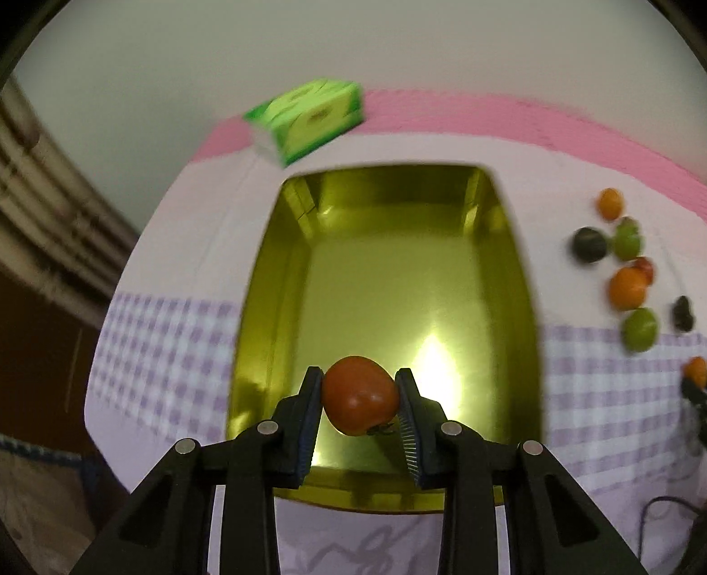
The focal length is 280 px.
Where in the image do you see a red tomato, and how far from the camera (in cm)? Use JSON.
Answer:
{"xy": [360, 394], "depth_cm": 9.9}

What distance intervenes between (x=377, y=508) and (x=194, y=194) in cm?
40.8

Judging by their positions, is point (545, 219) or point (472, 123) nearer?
point (545, 219)

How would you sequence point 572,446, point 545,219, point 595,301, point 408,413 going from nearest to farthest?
point 408,413
point 572,446
point 595,301
point 545,219

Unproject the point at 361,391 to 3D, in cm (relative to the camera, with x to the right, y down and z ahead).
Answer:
(0.3, 3.9, 9.9)

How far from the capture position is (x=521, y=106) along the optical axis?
1.044 ft

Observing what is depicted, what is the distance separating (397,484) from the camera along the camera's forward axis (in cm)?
14.2

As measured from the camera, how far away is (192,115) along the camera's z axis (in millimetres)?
436

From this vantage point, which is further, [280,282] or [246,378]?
[280,282]

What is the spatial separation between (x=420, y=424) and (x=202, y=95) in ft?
2.034

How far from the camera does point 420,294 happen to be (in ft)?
0.662

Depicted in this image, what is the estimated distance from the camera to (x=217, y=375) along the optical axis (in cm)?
19.9

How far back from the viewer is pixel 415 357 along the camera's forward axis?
0.594 ft

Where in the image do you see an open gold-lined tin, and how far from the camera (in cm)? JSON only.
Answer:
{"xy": [275, 285], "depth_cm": 20.7}

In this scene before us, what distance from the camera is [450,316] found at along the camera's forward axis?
190 millimetres

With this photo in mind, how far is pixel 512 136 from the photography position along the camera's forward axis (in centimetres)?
28.2

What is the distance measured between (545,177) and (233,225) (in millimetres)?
351

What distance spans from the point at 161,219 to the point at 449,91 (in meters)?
0.487

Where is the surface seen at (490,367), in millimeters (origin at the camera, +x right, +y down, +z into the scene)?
(94, 54, 167)
